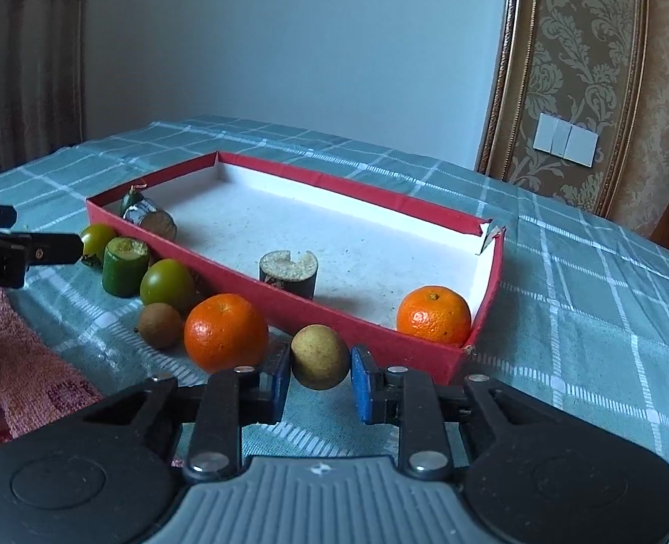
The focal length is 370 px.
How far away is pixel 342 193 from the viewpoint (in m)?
0.36

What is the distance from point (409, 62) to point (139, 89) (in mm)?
774

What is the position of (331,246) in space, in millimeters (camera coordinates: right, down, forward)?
(-2, -21, 307)

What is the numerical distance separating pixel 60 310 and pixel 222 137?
478 mm

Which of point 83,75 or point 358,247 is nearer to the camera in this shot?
point 358,247

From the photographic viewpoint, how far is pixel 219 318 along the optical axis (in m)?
0.17

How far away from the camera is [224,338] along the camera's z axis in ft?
0.55

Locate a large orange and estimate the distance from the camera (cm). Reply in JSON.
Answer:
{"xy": [227, 332], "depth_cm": 16.9}

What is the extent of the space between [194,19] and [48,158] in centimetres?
61.8

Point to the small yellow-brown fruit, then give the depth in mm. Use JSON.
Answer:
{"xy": [320, 356], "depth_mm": 125}

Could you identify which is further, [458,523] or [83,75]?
[83,75]

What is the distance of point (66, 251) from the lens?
173mm

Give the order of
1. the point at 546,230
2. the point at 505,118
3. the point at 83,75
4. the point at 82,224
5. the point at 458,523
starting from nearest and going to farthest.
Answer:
the point at 458,523, the point at 82,224, the point at 546,230, the point at 505,118, the point at 83,75

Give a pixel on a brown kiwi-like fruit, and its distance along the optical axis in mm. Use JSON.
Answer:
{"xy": [160, 326], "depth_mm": 180}

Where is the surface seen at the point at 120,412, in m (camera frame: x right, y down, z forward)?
(-0.048, 0.033, 0.071)

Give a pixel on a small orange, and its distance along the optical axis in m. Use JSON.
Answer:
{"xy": [433, 315], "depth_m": 0.194}

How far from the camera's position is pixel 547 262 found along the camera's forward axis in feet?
1.13

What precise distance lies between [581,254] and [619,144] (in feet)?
1.93

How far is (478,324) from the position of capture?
19.1cm

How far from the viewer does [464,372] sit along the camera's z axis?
0.671ft

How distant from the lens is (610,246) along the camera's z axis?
41.8cm

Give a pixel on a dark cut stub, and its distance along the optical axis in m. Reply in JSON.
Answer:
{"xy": [287, 272], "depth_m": 0.210}
